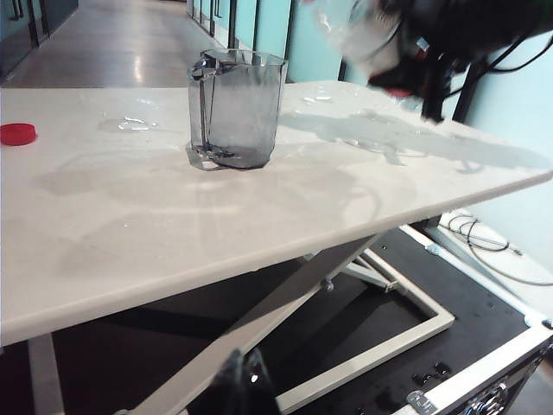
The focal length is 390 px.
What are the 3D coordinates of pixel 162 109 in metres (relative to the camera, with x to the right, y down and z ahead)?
(-0.164, -0.135, 0.535)

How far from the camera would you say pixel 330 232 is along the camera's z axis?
317 mm

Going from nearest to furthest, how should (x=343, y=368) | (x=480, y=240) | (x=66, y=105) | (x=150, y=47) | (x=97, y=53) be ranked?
(x=66, y=105)
(x=343, y=368)
(x=480, y=240)
(x=97, y=53)
(x=150, y=47)

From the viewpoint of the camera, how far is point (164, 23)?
5.570 metres

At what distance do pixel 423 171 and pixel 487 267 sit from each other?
4.060 feet

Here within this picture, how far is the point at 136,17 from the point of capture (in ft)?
18.118

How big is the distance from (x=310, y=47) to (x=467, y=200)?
9.142 ft

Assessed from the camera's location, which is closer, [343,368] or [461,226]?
[343,368]

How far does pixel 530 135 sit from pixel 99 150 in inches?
60.93

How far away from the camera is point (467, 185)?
0.431m

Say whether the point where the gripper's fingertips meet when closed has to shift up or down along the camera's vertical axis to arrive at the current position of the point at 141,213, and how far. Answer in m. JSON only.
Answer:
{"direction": "up", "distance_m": 0.034}

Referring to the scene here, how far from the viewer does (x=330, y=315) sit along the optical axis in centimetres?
64.2

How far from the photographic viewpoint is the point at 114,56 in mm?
3953

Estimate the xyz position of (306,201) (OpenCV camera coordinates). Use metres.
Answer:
(0.020, -0.006, 0.355)

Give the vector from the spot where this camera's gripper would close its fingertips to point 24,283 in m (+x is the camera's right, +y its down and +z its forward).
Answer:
(-0.141, 0.005, 0.134)

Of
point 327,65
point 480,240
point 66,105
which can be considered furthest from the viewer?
point 327,65

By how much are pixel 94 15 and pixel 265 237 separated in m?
6.238

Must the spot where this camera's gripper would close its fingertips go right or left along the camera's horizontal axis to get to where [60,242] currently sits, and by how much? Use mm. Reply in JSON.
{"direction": "left", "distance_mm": 140}

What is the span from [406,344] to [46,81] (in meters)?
3.394

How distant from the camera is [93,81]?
319.9 centimetres

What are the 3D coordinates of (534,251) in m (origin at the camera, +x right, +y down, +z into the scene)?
(0.990, 0.168, 1.558)

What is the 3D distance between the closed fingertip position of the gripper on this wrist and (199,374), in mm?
407

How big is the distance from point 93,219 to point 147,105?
0.292 metres

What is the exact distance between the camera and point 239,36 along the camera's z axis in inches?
173.65

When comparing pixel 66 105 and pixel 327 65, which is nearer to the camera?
pixel 66 105

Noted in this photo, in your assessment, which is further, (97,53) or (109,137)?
(97,53)

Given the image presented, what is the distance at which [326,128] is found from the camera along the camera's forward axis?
0.548m
